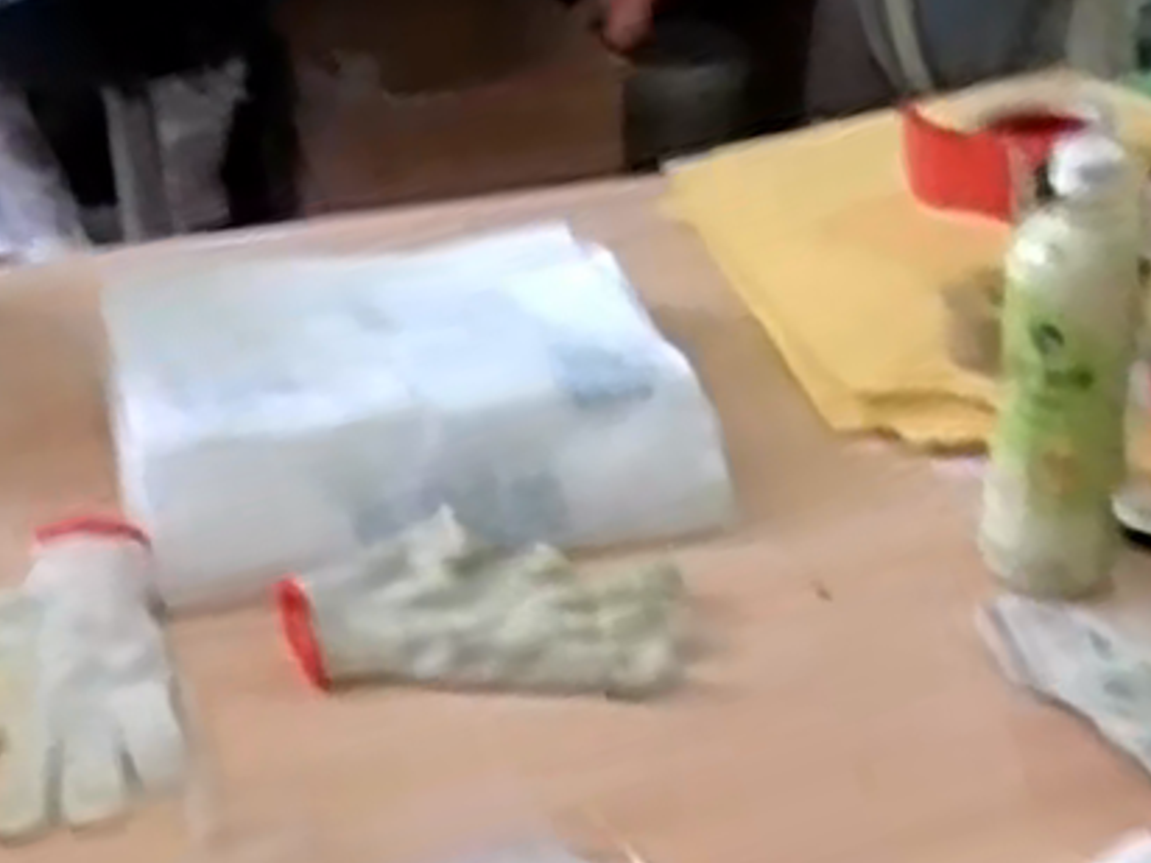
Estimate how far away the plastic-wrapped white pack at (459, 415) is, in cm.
111.7
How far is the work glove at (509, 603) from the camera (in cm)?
94.9
